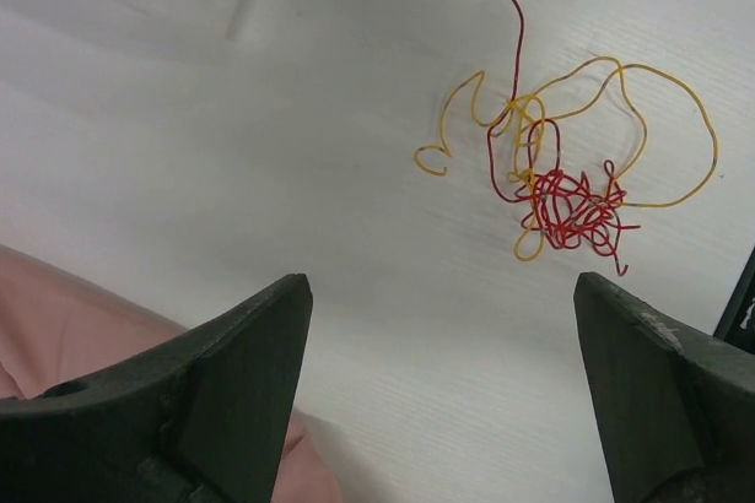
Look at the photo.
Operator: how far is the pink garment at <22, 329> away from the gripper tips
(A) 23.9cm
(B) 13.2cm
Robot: A
